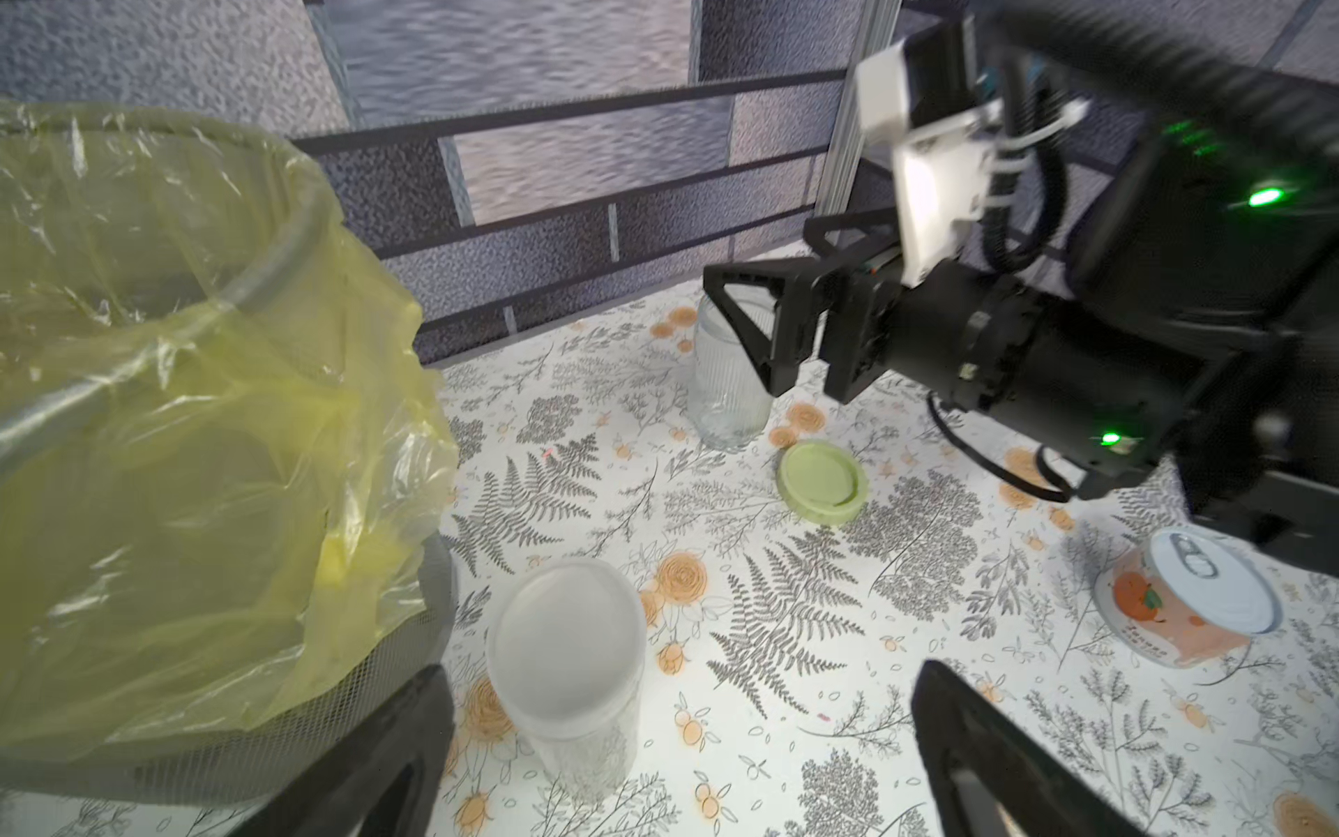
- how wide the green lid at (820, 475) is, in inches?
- ~3.1 inches
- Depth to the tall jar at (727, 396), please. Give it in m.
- ~0.398 meters
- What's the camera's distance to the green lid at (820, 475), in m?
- ~0.437 meters
